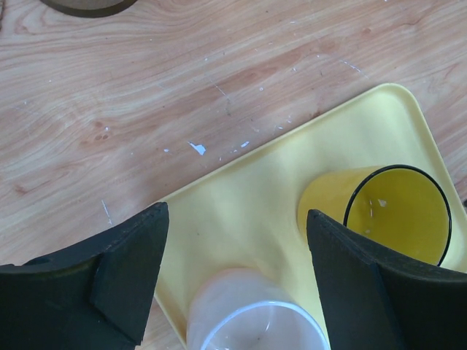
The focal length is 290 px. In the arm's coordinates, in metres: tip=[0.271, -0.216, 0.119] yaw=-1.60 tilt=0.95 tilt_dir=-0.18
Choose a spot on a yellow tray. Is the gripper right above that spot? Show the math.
Yellow tray: pixel (232, 218)
Spot straight below the gripper: (213, 205)
Error right in the image ~ 0.017 m
Error up in the image ~ -0.010 m
Image right, in the arm's axes = (cos(yaw), sin(yaw)) = (cos(-1.60), sin(-1.60)) = (-0.029, -1.000)
Image up, in the arm's axes = (-sin(yaw), cos(yaw)) = (1.000, -0.029)
Move = error right * image right + error up * image up = 0.017 * (-0.029, -1.000) + (-0.010) * (1.000, -0.029) = (-0.010, -0.017) m
Target = tip + move = (0.271, -0.216) + (-0.010, -0.017) = (0.261, -0.233) m
Length of the move = sqrt((-0.010)**2 + (-0.017)**2) = 0.01972 m
Lined up (within 0.02 m)? 0.01972 < 0.02, so yes
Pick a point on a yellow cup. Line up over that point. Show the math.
Yellow cup: pixel (392, 204)
Spot straight below the gripper: (213, 205)
Error right in the image ~ 0.156 m
Error up in the image ~ 0.004 m
Image right, in the arm's axes = (cos(yaw), sin(yaw)) = (cos(-1.60), sin(-1.60)) = (-0.029, -1.000)
Image up, in the arm's axes = (-sin(yaw), cos(yaw)) = (1.000, -0.029)
Move = error right * image right + error up * image up = 0.156 * (-0.029, -1.000) + 0.004 * (1.000, -0.029) = (-0.001, -0.156) m
Target = tip + move = (0.271, -0.216) + (-0.001, -0.156) = (0.270, -0.372) m
Length of the move = sqrt((-0.001)**2 + (-0.156)**2) = 0.156 m
Lined up before moving (within 0.02 m)? 0.156 >= 0.02, so no
